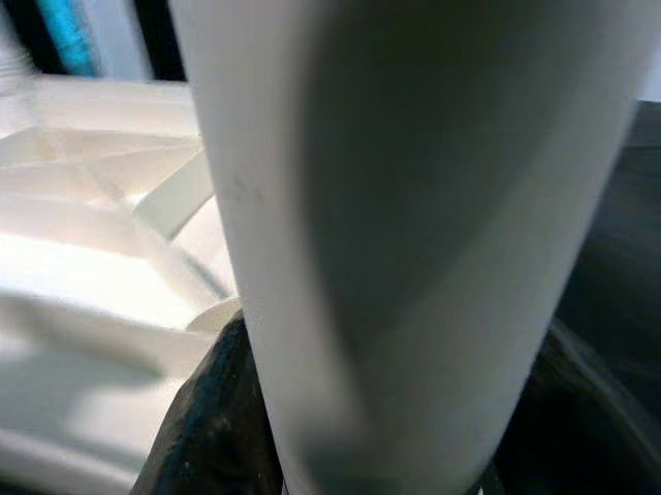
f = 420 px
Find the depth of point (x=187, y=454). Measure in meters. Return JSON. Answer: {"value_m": 0.054}
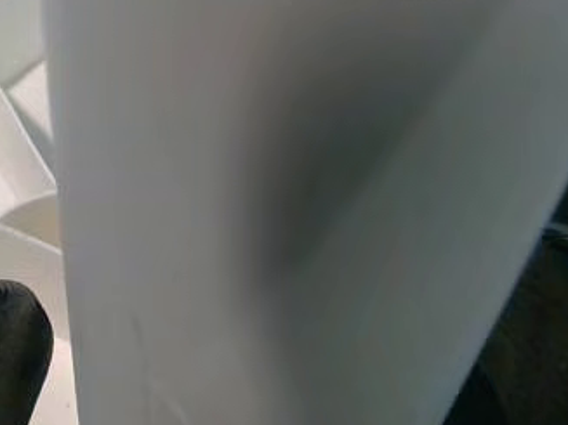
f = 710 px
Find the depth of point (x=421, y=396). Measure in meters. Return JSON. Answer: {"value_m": 0.068}
